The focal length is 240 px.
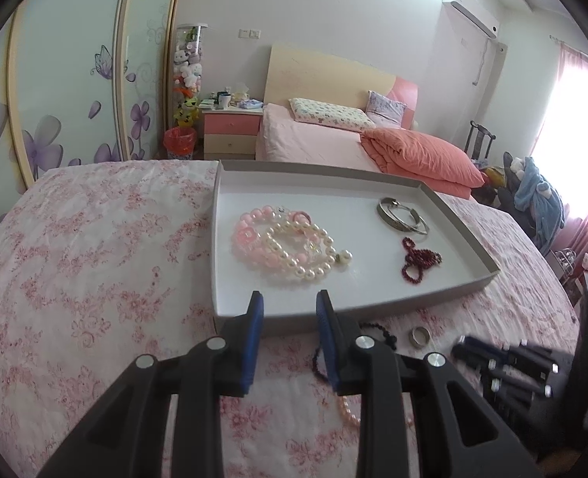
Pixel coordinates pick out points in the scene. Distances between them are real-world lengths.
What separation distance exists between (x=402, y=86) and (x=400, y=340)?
2.472m

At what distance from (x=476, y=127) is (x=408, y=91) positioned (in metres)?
0.847

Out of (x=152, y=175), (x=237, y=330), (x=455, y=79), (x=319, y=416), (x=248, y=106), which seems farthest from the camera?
(x=455, y=79)

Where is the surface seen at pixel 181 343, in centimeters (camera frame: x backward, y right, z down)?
(-14.1, -7.7, 7.2)

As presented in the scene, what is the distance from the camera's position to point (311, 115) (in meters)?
1.550

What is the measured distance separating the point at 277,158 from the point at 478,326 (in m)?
1.064

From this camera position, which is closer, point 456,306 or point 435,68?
point 456,306

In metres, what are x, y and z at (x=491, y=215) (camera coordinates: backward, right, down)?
(-0.438, 0.488, -0.058)

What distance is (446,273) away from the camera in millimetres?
244

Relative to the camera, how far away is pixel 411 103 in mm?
1927

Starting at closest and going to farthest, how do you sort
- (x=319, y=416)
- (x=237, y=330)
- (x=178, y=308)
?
(x=237, y=330) → (x=319, y=416) → (x=178, y=308)

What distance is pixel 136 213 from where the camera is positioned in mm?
226

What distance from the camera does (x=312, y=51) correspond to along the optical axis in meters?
1.554

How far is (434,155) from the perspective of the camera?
1067mm

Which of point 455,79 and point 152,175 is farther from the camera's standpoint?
point 455,79

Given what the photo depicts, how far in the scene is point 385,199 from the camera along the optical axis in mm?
322

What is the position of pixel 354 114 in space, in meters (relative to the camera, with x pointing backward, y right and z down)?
(-1.723, 0.496, -1.018)

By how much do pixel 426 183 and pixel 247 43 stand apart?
1.752 meters

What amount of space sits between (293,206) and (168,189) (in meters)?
0.159

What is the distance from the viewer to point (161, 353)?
131mm

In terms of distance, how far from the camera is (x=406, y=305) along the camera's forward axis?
0.570 feet

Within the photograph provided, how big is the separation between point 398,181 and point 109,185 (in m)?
0.434

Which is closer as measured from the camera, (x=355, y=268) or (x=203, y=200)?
(x=355, y=268)
